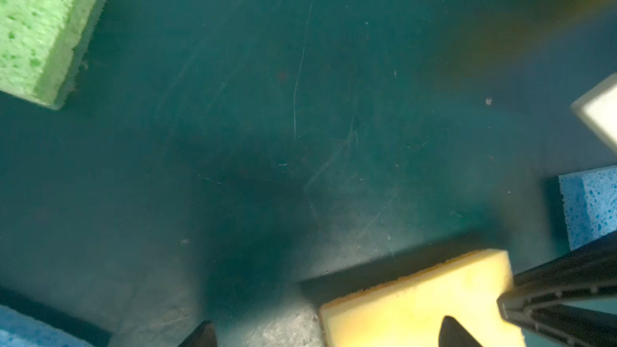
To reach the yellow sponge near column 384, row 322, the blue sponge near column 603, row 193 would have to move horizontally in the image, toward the left.
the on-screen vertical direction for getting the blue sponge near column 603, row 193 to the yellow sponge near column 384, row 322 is down
